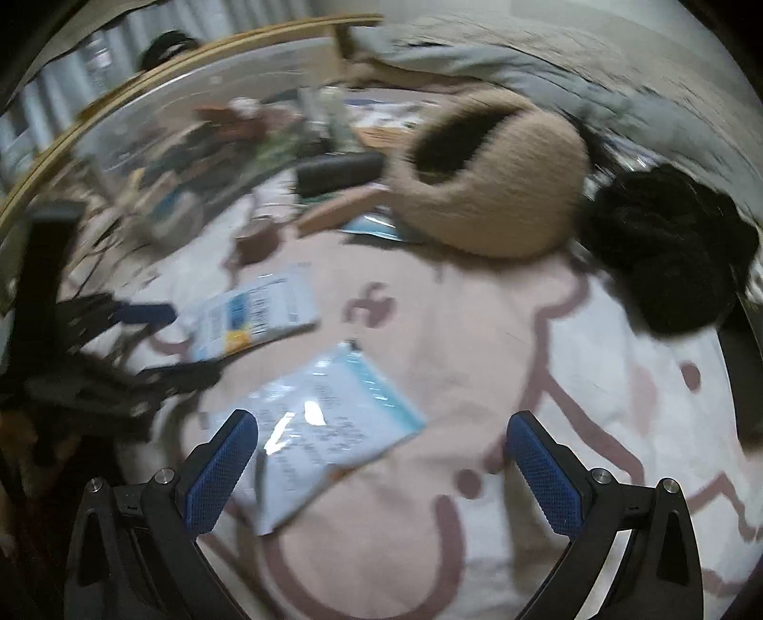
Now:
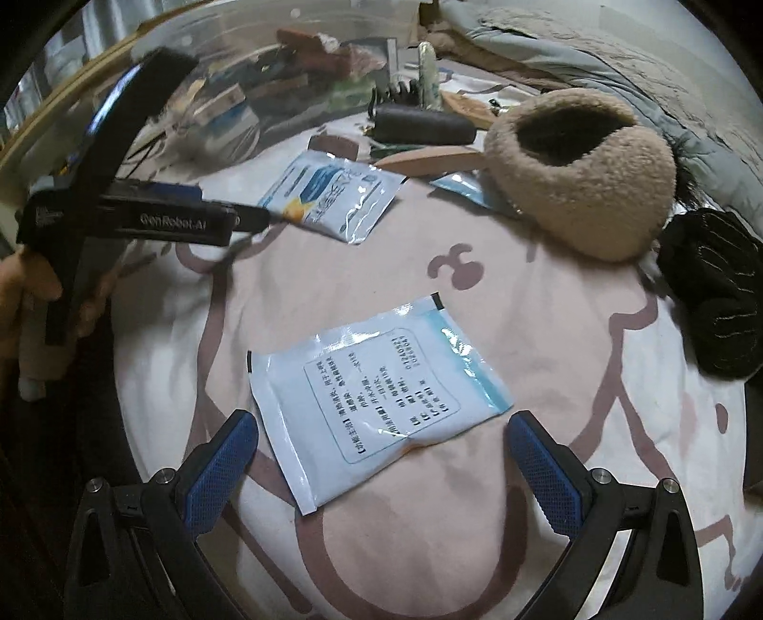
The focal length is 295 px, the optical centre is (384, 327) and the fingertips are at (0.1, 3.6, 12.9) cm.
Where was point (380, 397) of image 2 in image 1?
[307, 436]
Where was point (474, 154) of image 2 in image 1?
[376, 193]
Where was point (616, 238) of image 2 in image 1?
[525, 232]
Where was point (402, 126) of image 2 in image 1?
[319, 177]
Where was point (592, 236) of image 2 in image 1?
[496, 239]
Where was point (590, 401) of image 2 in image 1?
[511, 405]
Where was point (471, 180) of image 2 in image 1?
[379, 217]
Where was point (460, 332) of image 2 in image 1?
[374, 368]
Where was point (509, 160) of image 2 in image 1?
[401, 191]
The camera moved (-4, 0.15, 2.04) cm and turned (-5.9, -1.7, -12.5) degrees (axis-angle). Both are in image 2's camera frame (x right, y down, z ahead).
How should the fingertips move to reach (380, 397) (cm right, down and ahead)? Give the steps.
Match in image 1: (307, 436)
Lens distortion: too large to triangulate
Depth by eye ≈ 11.9 cm
Right of the camera = (x − centre x) × depth / focal length = (380 − 384) × 11.9 / 295 = -0.2 cm
Down from the camera = (y − centre y) × depth / focal length = (397 − 327) × 11.9 / 295 = 2.8 cm
Offset = (right, down, depth) − fingertips = (-0.2, 2.8, 11.9) − (0.1, 3.6, 12.9) = (-0.3, -0.8, -1.0) cm
Between the fingers? yes
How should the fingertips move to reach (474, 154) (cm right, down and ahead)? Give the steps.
Match in image 1: (376, 193)
Lens distortion: too large to triangulate
Depth by eye ≈ 18.0 cm
Right of the camera ≈ 6.6 cm
Down from the camera ≈ -12.5 cm
Offset = (right, down, depth) − fingertips = (6.6, -12.5, 18.0) − (0.1, 3.6, 12.9) = (6.5, -16.1, 5.1) cm
Between the fingers? no
